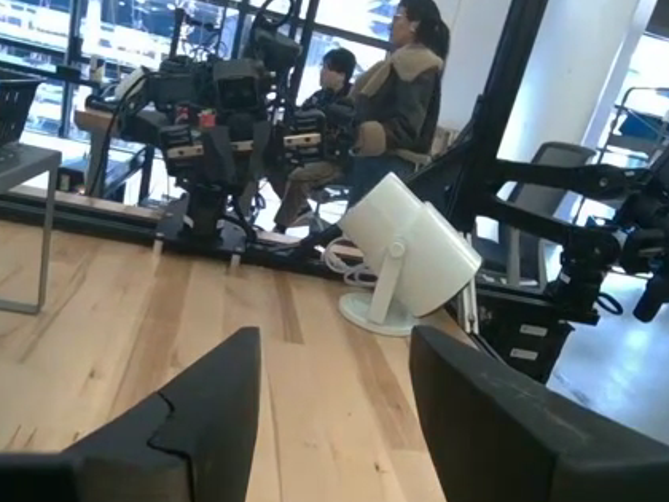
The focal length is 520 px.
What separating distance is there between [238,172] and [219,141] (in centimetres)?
4.6

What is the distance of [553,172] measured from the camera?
28.65 inches

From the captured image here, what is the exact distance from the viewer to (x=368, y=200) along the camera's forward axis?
1.959ft

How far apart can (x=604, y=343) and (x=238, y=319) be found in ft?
11.053

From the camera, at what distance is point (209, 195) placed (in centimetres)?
68.9

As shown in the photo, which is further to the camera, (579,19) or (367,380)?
(579,19)

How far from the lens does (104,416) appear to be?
1.160ft

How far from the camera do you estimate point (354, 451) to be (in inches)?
15.55

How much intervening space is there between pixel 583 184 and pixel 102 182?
6.118 ft

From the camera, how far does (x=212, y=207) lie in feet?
2.278

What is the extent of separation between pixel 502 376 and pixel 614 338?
12.840 ft

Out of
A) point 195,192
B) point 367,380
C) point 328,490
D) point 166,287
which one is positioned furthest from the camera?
point 195,192

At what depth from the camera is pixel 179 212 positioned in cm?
77.7

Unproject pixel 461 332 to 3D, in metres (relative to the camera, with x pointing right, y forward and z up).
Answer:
(0.164, 0.689, -0.106)

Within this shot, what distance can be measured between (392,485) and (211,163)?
374 mm

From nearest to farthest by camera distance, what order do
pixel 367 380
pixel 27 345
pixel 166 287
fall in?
pixel 27 345, pixel 367 380, pixel 166 287

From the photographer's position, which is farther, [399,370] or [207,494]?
[399,370]

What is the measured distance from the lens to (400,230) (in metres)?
0.586

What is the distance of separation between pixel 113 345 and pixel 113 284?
0.133 meters

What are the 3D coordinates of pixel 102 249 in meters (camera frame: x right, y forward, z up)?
(-0.298, 0.640, 0.002)

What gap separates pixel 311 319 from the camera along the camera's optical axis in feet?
1.991

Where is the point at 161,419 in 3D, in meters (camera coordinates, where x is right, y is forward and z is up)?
(-0.022, 0.063, -0.021)

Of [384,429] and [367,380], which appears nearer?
[384,429]
